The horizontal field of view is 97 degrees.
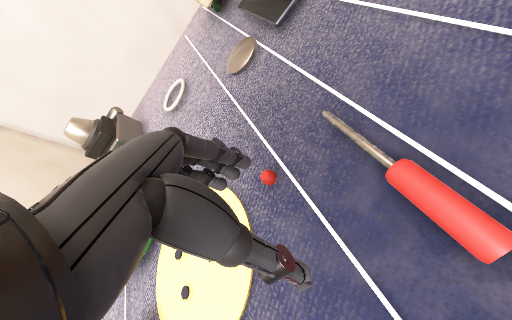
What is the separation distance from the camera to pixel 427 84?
9.14 inches

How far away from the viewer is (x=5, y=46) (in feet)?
4.287

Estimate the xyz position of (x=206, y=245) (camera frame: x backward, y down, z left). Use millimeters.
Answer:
(-82, 31, 18)

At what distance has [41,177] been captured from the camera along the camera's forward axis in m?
1.447

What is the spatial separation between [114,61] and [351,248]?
187.6 cm

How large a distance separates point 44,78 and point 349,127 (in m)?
1.975

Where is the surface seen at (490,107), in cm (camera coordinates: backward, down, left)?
(-19.3, -4.5, -20.0)

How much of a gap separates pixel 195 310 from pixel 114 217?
35.8cm

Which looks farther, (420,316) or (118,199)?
(420,316)

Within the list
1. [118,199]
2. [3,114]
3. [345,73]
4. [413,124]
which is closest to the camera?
[118,199]

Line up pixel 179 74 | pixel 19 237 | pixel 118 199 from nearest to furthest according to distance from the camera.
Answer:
pixel 19 237, pixel 118 199, pixel 179 74

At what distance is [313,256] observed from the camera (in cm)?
25.3

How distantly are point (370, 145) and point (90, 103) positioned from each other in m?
1.995

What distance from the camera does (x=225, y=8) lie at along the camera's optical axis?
67.9 cm

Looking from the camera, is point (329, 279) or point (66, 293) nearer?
point (66, 293)

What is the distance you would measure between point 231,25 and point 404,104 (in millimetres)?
519

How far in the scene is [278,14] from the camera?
43.4 cm

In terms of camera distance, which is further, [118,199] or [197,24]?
[197,24]

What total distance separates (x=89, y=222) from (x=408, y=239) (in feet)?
0.773

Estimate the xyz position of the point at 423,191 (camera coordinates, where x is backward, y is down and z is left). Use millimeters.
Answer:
(-182, 25, -135)

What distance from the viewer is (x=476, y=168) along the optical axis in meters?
0.186

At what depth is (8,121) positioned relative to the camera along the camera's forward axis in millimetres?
1531

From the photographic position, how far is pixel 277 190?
0.318 m
